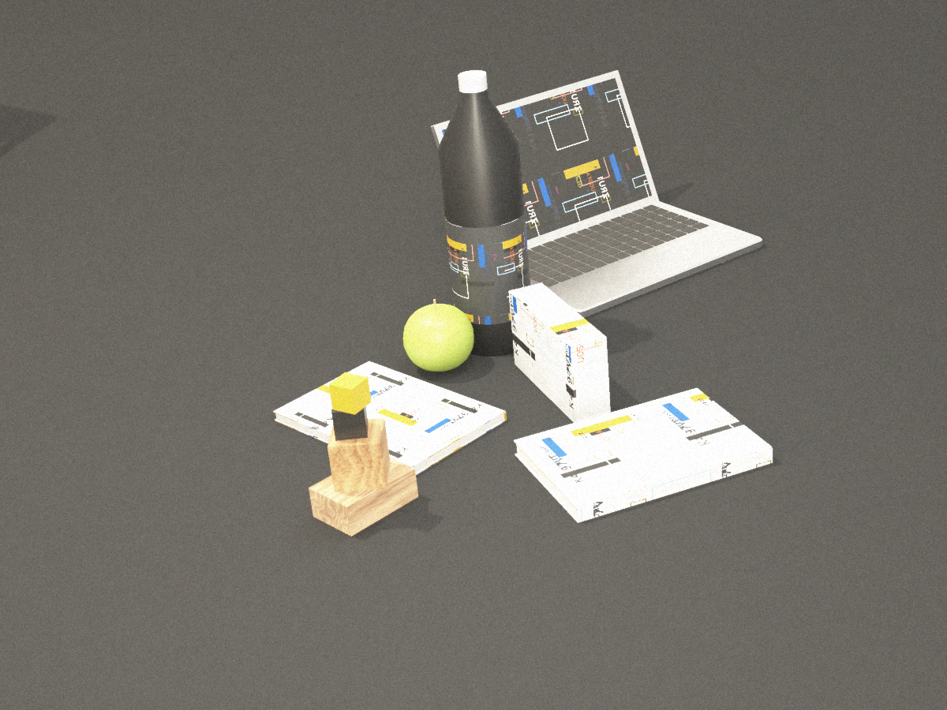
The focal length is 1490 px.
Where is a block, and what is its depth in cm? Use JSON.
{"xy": [349, 393], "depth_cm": 133.3}
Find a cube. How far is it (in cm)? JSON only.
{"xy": [361, 460], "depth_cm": 135.8}
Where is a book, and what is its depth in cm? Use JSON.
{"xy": [407, 412], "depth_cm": 154.5}
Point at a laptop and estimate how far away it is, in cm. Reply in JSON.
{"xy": [602, 201], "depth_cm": 197.7}
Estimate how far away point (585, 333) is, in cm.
149.6
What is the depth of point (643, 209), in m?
1.996
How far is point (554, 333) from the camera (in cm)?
150.7
